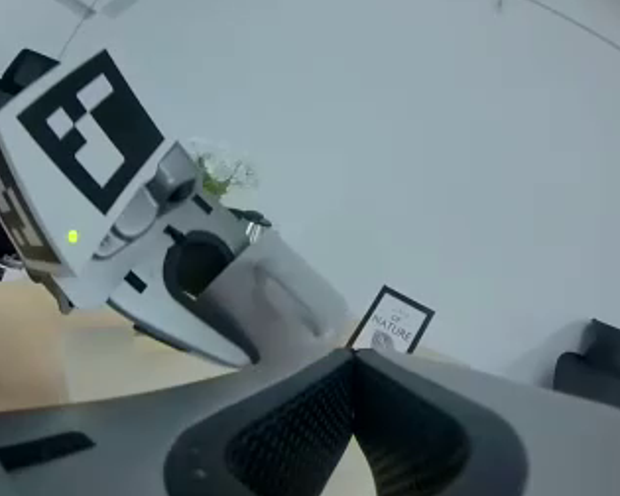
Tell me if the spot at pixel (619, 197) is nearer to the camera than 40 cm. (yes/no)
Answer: No
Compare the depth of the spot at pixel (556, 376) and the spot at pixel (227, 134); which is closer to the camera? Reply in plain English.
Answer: That would be the spot at pixel (556, 376).
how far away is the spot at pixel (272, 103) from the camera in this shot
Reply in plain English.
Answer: The depth is 101.5 cm.
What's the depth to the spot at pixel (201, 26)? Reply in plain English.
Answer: 105.8 cm or so.
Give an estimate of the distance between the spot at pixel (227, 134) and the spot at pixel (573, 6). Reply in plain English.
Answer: I'd say 148.0 cm.
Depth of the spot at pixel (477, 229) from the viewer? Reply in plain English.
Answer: It's about 89.1 cm away.
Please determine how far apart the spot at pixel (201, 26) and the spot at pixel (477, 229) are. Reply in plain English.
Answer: Looks like 138.0 cm.
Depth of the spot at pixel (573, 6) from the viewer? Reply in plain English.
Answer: About 65.4 cm from the camera.
